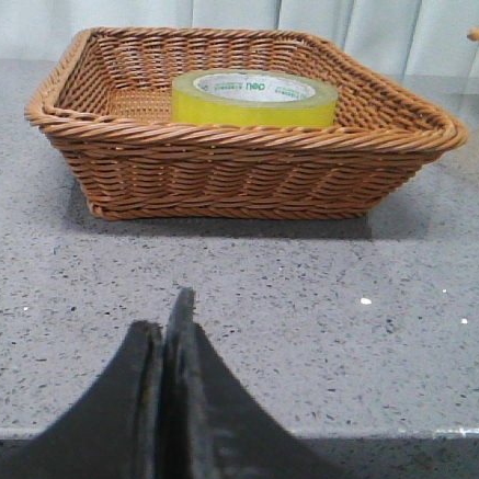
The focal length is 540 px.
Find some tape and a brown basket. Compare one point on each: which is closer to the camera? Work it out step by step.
Tape: at (307, 103), depth ≈ 32.6 cm
Brown basket: at (141, 164), depth ≈ 28.2 cm
Depths: 28.2 < 32.6
Closer to the camera: brown basket
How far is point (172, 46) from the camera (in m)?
0.556
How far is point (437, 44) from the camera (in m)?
0.744
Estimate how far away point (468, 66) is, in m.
0.761
